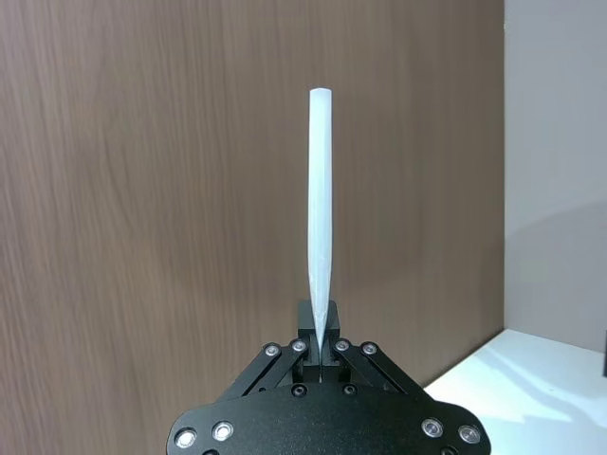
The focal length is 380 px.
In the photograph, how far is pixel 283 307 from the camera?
37.6 centimetres

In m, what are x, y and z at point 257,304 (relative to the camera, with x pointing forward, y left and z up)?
(0.354, 0.045, -0.079)

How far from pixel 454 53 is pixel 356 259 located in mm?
377

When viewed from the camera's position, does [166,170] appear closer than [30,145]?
No

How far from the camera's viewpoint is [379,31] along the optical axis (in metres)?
0.464

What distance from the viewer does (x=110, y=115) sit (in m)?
0.269

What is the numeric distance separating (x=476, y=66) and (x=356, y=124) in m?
0.335

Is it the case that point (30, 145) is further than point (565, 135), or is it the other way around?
point (565, 135)

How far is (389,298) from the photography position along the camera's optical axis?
50.2cm

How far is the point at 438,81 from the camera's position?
0.552m

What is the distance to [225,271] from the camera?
1.087ft

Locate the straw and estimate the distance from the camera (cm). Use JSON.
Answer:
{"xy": [321, 217], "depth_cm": 17.2}

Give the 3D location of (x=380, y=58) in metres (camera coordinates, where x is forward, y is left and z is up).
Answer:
(0.467, -0.095, 0.205)

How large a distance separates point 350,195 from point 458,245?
284mm

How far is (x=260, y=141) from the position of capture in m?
0.356

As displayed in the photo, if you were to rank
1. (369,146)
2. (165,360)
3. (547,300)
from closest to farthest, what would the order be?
(165,360), (369,146), (547,300)

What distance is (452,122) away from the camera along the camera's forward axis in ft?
1.929

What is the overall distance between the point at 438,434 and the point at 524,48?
2.197ft
